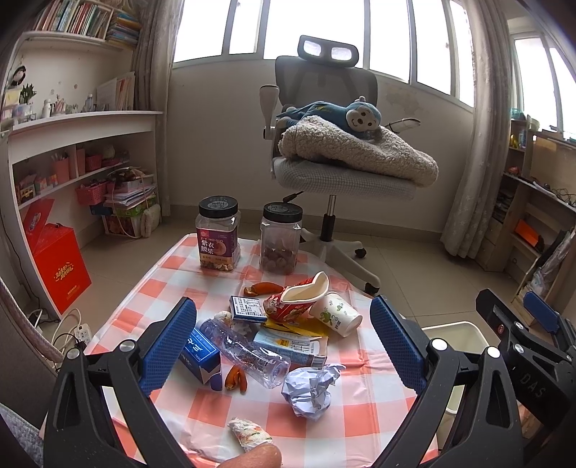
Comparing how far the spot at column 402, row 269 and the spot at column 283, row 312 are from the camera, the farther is the spot at column 402, row 269.
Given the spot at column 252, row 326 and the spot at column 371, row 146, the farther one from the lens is the spot at column 371, row 146.
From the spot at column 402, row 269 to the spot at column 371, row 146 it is 0.789 meters.
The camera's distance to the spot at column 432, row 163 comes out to 0.608 meters.
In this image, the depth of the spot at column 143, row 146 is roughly 1.140 meters.
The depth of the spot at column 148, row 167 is 1.202 meters.
